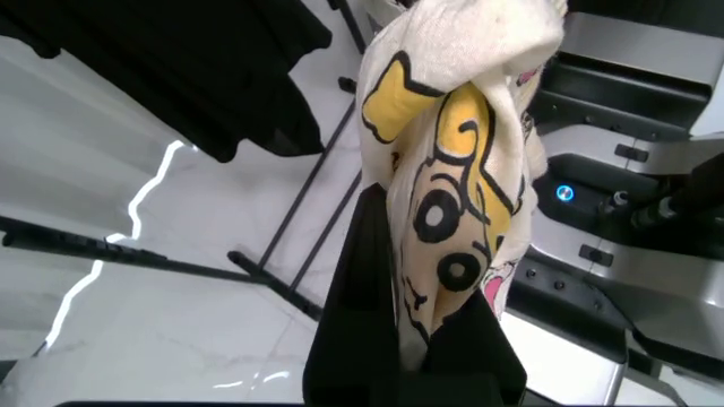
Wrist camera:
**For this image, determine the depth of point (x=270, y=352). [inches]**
44.8 in

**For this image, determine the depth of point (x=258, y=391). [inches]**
43.7 in

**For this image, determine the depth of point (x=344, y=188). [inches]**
48.6 in

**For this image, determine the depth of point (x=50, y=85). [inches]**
42.4 in

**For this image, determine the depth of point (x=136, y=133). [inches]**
53.7 in

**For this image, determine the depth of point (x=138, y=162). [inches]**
55.8 in

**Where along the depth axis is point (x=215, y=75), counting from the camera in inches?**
24.0 in

